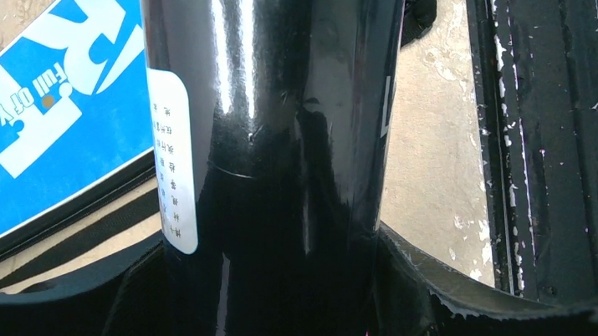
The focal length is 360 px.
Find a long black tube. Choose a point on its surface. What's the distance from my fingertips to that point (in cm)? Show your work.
Where the fingertips would meet: at (284, 224), depth ≈ 14.8 cm
Long black tube: at (274, 31), depth ≈ 6.8 cm
Ahead = object depth − fingertip depth = 6.8 − 14.8 = -8.0 cm
Right of the fingertips ≈ 0.2 cm
Down from the fingertips ≈ -5.0 cm
Distance = √(ahead² + right² + down²) = √((-8.0)² + 0.2² + (-5.0)²) = 9.4 cm
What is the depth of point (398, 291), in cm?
10.3
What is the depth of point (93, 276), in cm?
8.5
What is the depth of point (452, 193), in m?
0.236
